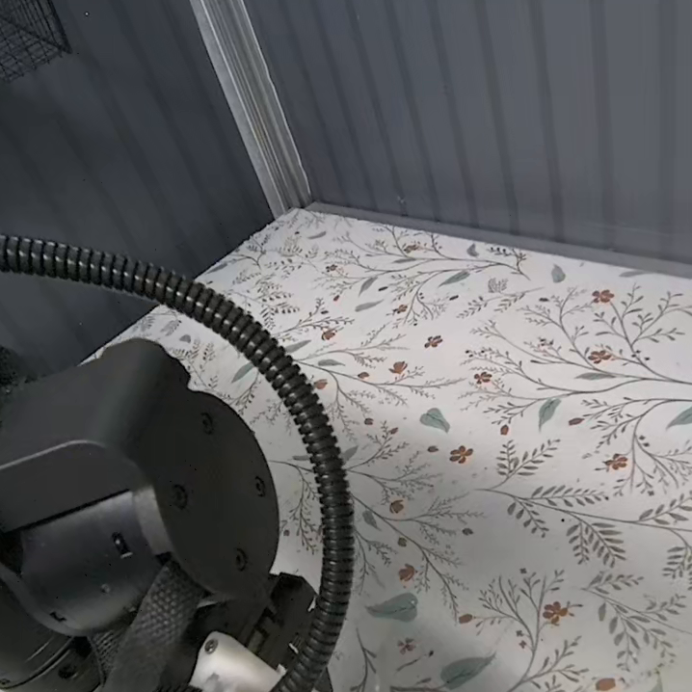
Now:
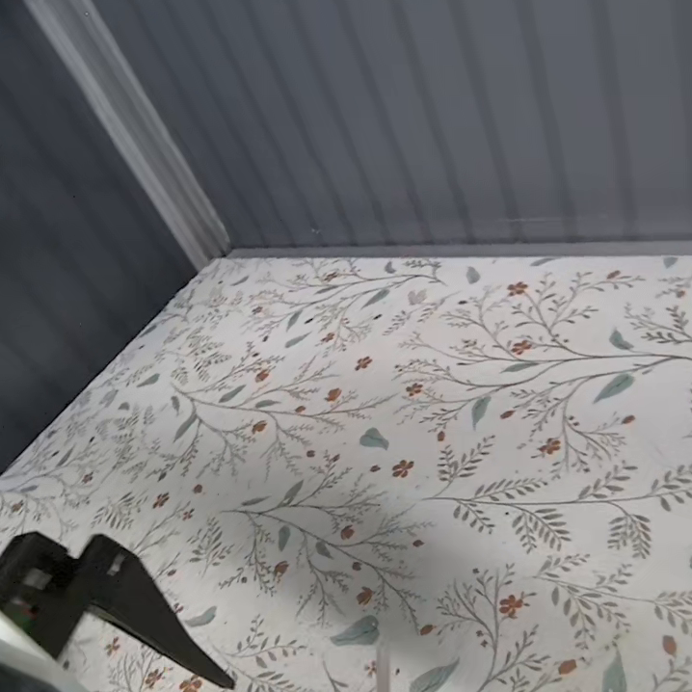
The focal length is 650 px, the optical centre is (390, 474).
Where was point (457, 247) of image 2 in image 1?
[544, 242]
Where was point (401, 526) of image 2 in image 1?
[452, 511]
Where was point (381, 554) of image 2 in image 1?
[428, 535]
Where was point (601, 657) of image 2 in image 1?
[642, 682]
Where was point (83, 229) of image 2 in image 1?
[171, 155]
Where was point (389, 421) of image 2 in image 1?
[453, 405]
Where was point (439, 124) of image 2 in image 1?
[551, 114]
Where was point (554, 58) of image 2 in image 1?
[688, 67]
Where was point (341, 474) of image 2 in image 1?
[397, 448]
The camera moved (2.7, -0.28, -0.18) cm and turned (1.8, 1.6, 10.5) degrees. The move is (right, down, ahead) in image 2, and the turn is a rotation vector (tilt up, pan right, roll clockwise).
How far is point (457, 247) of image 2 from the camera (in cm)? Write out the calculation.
Match in image 1: (544, 242)
Lens distortion: small, but non-square pixels can throw off triangulation
Depth ≈ 65.7 cm
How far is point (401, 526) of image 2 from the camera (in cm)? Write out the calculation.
Match in image 1: (452, 511)
Lens distortion: small
Without the rotation = (452, 511) rotated by (-1.8, -1.6, -10.5) degrees = (441, 521)
Shift in x = 441 - 401 = 40 px
Pixels from centre = 441 - 390 = 51 px
Depth = (focal length · move right - pixels from centre · move ahead) / shift = (650 · 2.7 - 51 · (-0.18)) / 40 = (1755 - (-9.18)) / 40 = 1764.18 / 40 = 44.1 cm
